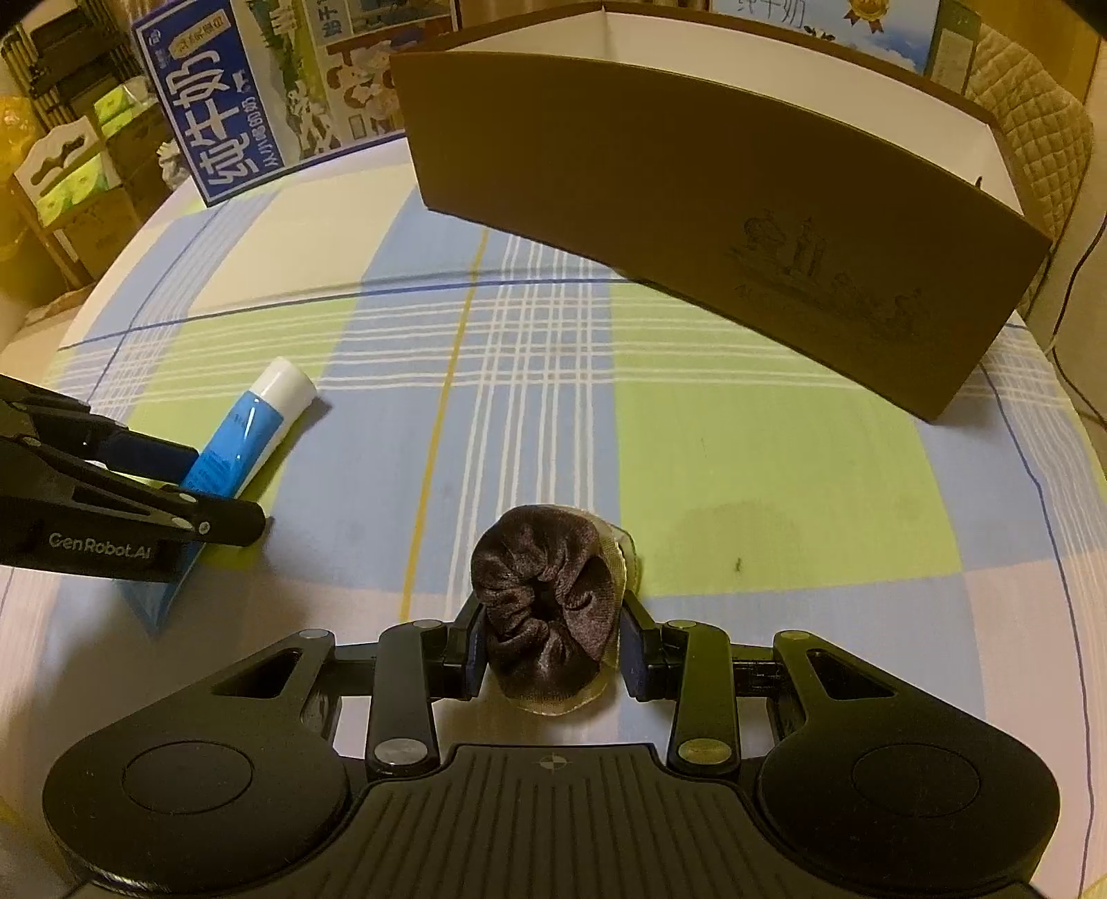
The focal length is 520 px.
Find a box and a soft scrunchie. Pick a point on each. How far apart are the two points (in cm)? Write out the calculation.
Box: pixel (839, 207), depth: about 16.1 cm
Soft scrunchie: pixel (551, 569), depth: about 12.5 cm
Gap in the image plane: about 17.1 cm
Depth gap = 16.1 - 12.5 = 3.6 cm
Total distance = sqrt(gap in the image plane^2 + depth gap^2) = sqrt(17.1^2 + 3.6^2) = 17.5 cm
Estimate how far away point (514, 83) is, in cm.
19.8
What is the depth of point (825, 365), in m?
0.23
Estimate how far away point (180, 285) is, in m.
0.31
